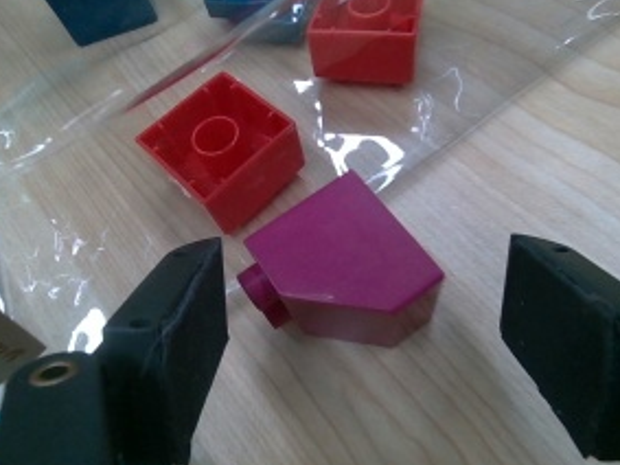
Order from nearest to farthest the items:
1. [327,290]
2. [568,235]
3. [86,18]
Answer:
[327,290]
[568,235]
[86,18]

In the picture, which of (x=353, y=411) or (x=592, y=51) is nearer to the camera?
(x=353, y=411)

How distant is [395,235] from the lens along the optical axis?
97 mm

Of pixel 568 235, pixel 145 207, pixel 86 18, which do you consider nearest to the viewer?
pixel 568 235

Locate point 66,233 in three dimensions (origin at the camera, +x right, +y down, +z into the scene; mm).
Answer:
(-74, 0, 146)

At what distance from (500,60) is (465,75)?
1.3 cm

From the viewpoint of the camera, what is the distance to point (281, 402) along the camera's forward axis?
11.6cm

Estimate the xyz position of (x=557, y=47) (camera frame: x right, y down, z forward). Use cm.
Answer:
(8.0, -6.0, 15.0)

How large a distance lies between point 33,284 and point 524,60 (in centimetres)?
16.5

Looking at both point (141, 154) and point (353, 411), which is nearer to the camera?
point (353, 411)

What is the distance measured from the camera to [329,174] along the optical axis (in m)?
0.142

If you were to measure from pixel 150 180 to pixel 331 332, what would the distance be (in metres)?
0.077

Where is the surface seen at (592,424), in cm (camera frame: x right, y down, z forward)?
(4.2, 2.8, 6.8)

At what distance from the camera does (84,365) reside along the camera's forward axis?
0.064 metres

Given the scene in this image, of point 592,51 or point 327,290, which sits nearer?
point 327,290

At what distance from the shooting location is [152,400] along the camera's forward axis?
0.066 m

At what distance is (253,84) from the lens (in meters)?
0.161

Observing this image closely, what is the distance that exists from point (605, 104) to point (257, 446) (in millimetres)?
137

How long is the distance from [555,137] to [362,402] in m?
0.093

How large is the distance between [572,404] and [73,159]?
6.12 inches

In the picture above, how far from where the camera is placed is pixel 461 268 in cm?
12.3

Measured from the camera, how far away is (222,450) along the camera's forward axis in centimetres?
11.3

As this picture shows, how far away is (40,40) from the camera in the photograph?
0.615ft
